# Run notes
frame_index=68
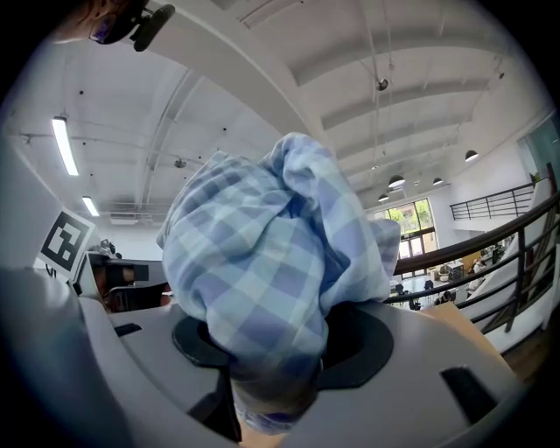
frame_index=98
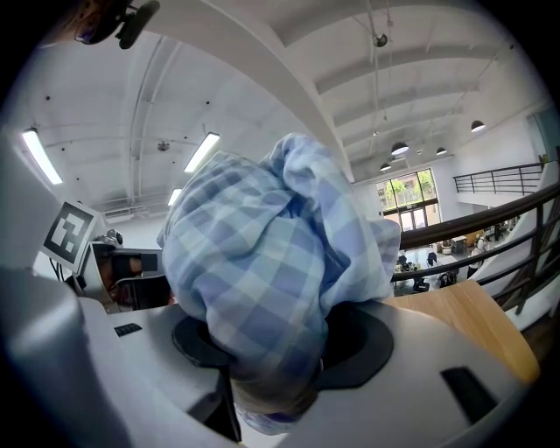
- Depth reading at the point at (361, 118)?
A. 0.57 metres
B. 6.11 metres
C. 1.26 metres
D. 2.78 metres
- D. 2.78 metres
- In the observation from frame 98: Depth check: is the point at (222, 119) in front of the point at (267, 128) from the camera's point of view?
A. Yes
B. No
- A. Yes
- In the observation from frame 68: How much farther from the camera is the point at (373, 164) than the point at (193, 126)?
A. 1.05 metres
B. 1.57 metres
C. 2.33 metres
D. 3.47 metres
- C. 2.33 metres
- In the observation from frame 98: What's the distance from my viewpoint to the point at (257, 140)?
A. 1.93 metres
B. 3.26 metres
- B. 3.26 metres
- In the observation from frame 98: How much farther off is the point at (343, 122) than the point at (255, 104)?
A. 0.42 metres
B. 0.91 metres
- B. 0.91 metres
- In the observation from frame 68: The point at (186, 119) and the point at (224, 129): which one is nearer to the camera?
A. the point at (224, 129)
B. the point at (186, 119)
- B. the point at (186, 119)
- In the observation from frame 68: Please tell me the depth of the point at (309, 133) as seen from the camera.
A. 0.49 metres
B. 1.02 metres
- B. 1.02 metres
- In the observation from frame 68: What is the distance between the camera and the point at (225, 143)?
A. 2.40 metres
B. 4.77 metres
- A. 2.40 metres
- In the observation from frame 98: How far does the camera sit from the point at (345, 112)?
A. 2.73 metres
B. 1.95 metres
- A. 2.73 metres
